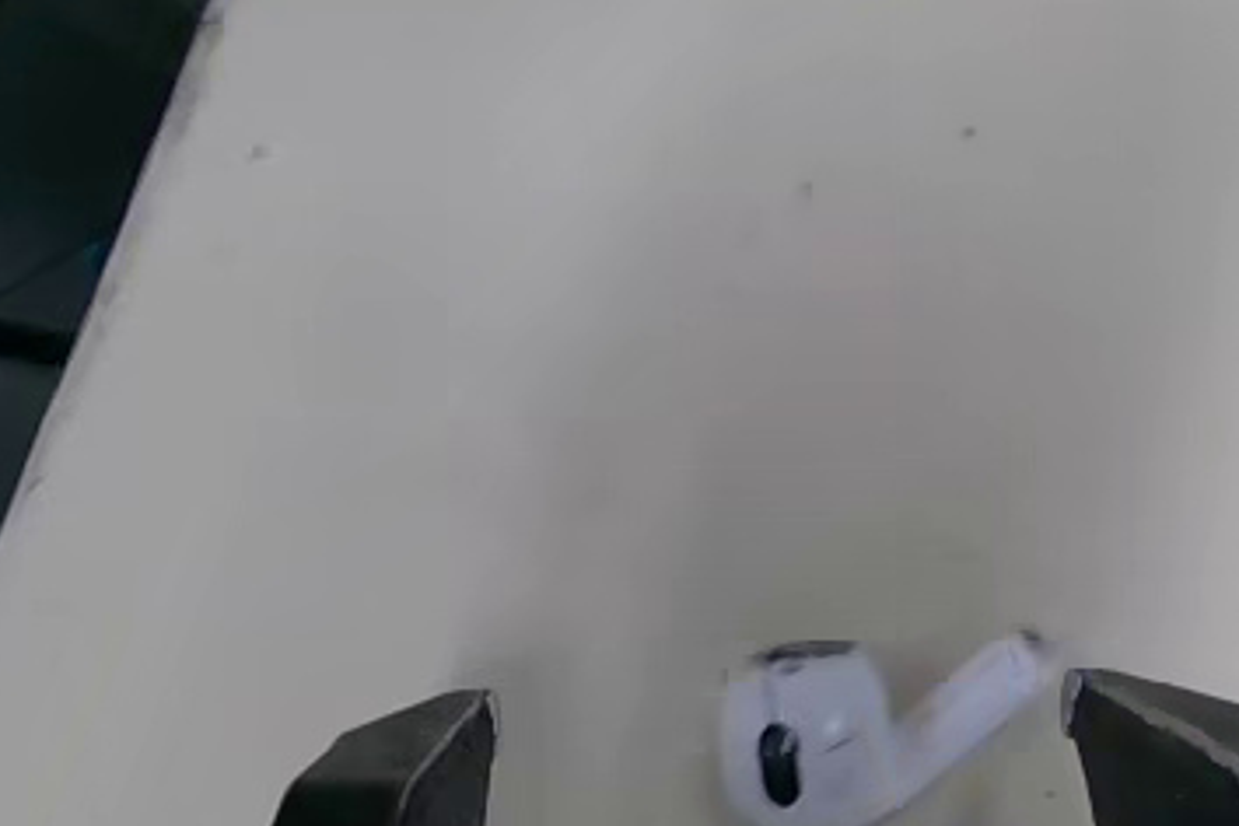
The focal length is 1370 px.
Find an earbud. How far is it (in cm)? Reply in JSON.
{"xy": [852, 736], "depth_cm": 12.6}
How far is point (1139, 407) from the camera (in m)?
0.131
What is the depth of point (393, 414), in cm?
13.1
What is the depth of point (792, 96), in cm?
12.8
